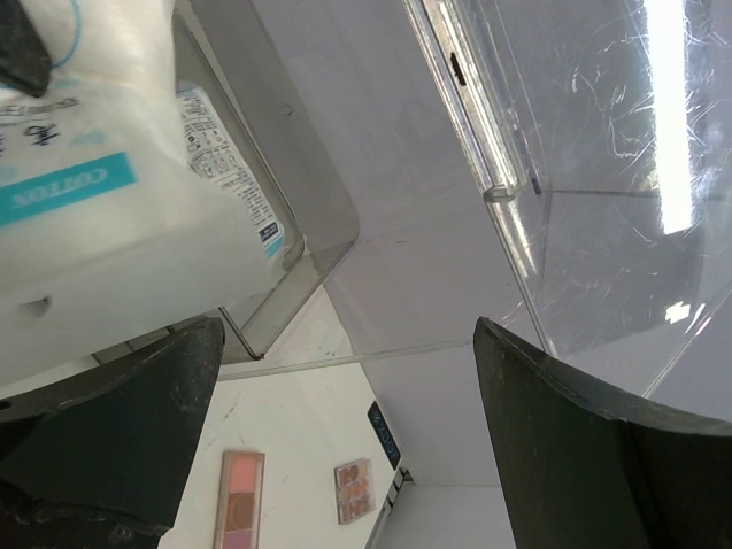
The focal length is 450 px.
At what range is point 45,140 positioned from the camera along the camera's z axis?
4.43 inches

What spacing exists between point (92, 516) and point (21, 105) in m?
0.112

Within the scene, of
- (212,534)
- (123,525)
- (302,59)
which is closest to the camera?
(123,525)

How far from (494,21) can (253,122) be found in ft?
0.709

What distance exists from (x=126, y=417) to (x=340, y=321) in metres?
0.193

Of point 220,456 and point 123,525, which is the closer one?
point 123,525

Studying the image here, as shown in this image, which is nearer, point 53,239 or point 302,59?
point 53,239

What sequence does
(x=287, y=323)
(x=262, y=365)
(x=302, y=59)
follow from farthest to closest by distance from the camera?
1. (x=302, y=59)
2. (x=287, y=323)
3. (x=262, y=365)

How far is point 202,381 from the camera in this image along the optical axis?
0.133 metres

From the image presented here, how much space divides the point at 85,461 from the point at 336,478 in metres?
0.518

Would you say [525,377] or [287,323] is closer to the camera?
[525,377]

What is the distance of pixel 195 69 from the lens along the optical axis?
0.370 metres

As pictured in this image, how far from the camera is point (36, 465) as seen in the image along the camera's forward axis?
0.066 metres

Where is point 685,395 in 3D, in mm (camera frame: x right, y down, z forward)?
(348, 132, 483)

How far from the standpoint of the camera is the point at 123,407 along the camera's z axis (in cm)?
9.0

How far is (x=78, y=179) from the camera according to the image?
0.107 metres

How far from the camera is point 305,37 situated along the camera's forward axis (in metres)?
0.328

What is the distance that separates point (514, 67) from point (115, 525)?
0.285 m

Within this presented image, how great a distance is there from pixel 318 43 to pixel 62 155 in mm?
259

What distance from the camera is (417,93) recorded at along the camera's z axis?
30.9 cm

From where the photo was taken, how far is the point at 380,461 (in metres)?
0.641

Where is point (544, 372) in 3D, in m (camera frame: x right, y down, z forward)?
(0.039, 0.021, 0.097)

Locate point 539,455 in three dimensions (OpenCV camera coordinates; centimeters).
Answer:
(3.7, 3.9, 9.5)
